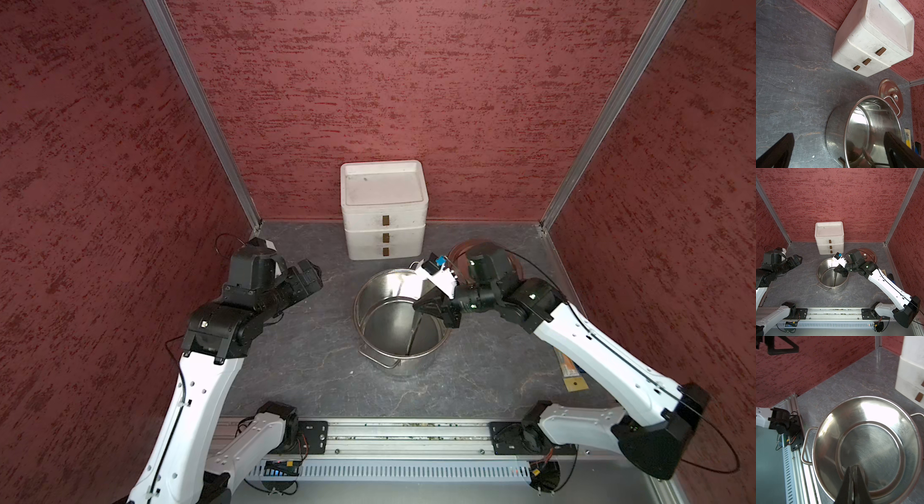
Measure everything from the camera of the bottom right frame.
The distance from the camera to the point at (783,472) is 459 millimetres.
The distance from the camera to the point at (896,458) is 316 millimetres.
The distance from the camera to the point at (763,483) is 467 millimetres.
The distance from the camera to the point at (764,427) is 414 millimetres.
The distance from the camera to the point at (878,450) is 354 millimetres.
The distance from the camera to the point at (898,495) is 164 millimetres.
